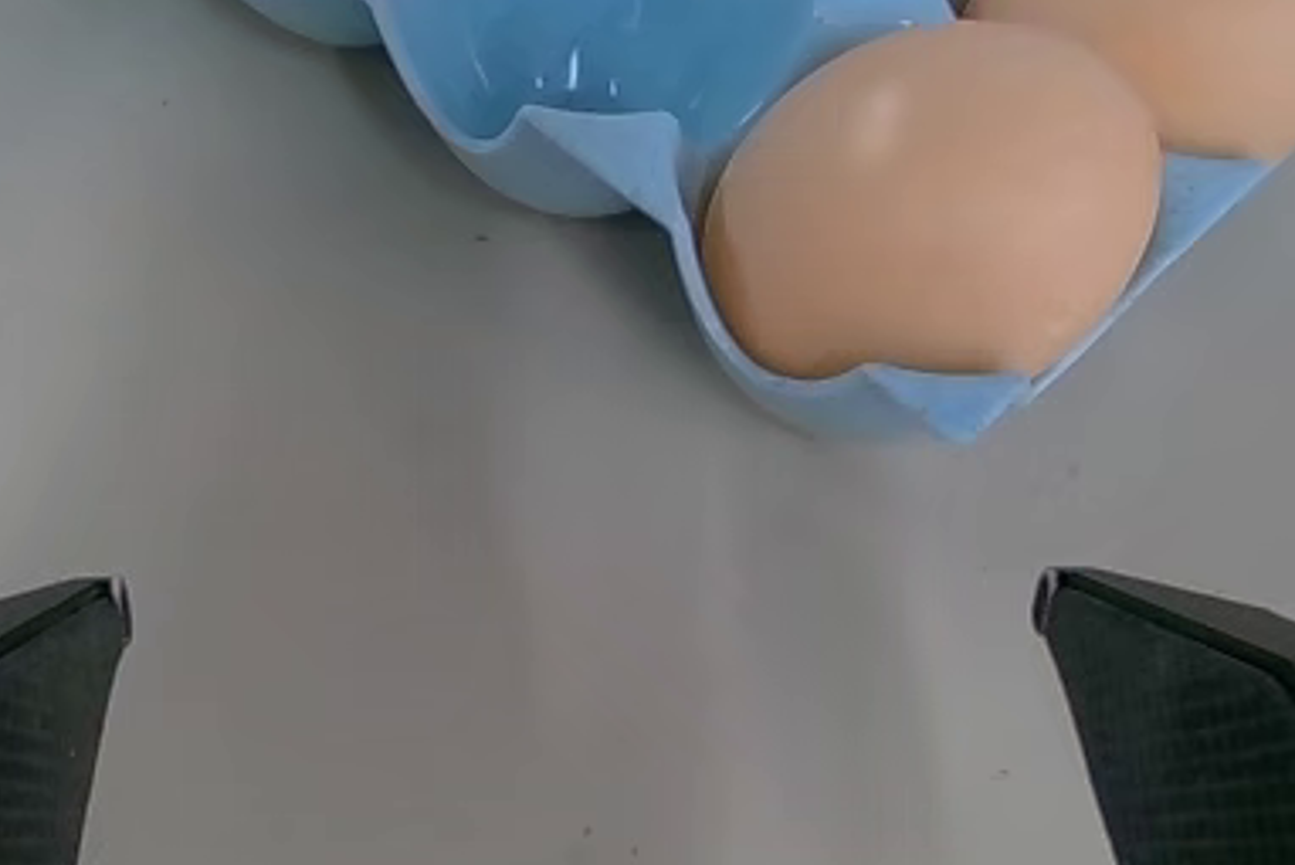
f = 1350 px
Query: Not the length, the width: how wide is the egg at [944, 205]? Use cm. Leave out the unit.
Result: 5.0
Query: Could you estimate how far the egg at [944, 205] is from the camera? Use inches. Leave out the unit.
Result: 5.8
